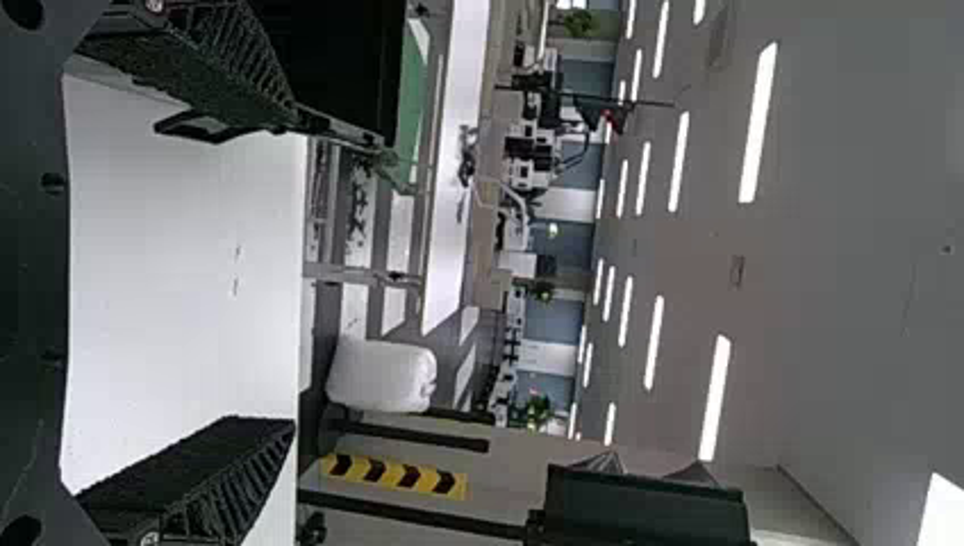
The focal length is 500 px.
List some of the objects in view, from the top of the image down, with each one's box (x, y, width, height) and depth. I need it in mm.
1. green plant: [562, 9, 36, 30]; 11897 mm
2. green plant: [530, 280, 25, 25]; 11791 mm
3. yellow black striped barrier: [321, 453, 147, 47]; 2604 mm

